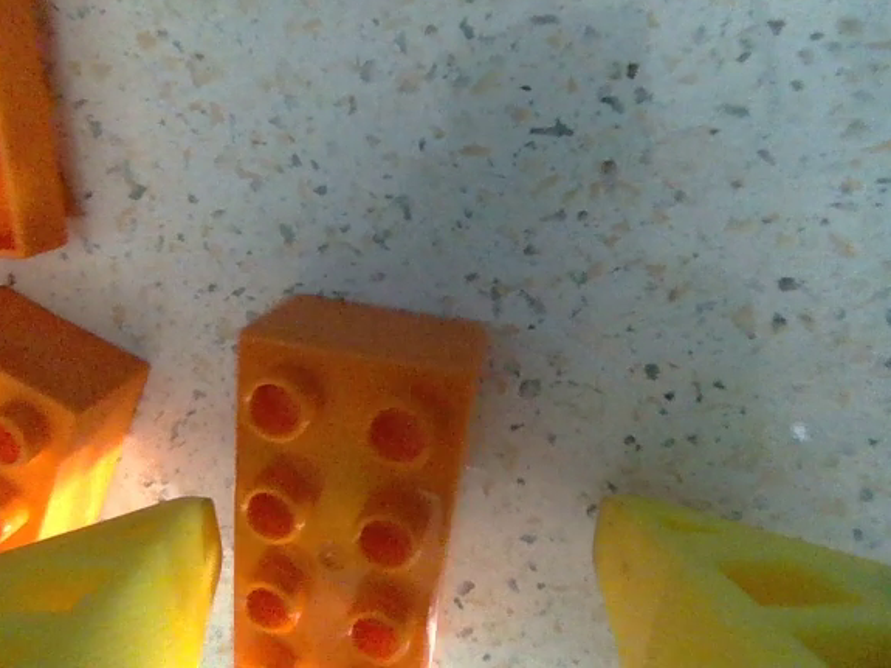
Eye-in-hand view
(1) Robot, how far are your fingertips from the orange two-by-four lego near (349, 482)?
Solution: Around 1.7cm to the orange two-by-four lego near (349, 482).
